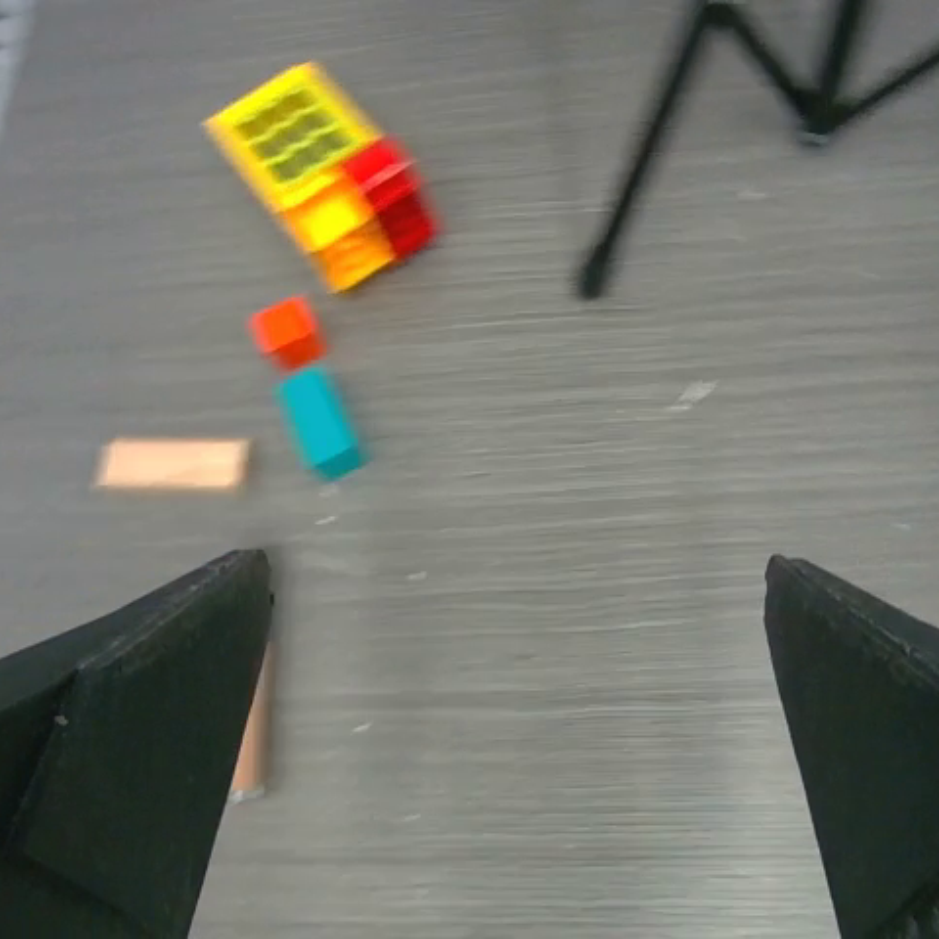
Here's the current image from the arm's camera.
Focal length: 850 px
Looking across the image horizontally, which side of the red-orange block @ 284,331 are the gripper fingers on?
=> right
In the picture, would the teal block @ 319,425 be moved right or left to get to the pale wooden block @ 147,464?
=> left
Would moving the gripper ahead by 490 millimeters leave its fingertips short of the red-orange block @ 284,331?
=> no
